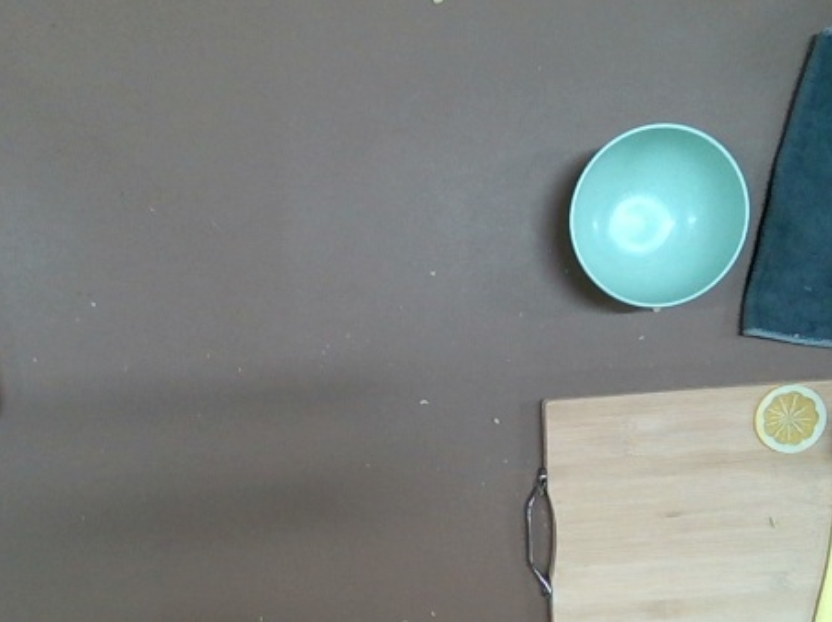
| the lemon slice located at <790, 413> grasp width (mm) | 58 |
